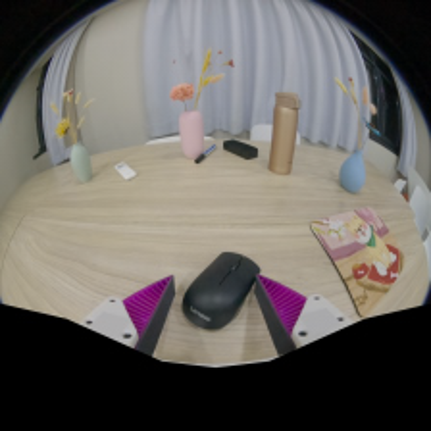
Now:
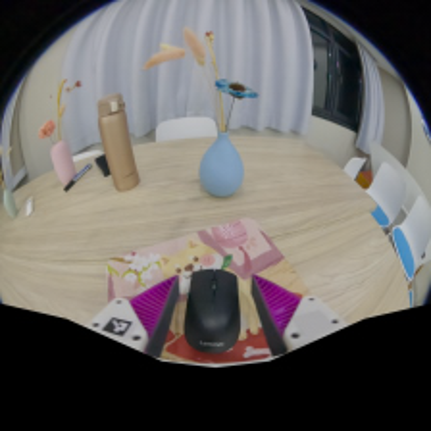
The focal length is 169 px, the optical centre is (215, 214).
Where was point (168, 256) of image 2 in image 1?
[348, 222]
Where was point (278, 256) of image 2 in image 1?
[387, 230]
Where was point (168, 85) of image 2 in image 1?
[263, 92]
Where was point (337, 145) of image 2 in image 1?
[384, 166]
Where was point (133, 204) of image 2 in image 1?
[299, 186]
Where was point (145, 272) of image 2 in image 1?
[340, 231]
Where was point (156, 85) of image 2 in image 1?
[252, 89]
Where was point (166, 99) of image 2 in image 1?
[260, 104]
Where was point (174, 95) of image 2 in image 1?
[266, 102]
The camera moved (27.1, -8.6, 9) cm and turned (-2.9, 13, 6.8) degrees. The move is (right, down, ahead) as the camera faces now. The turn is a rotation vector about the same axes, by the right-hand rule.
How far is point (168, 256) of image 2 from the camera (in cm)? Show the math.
Match in image 1: (348, 222)
Lens distortion: too large to triangulate
Depth by eye ~ 22.9 cm
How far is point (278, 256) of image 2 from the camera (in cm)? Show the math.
Match in image 1: (387, 230)
Lens distortion: too large to triangulate
Depth by eye ~ 23.6 cm
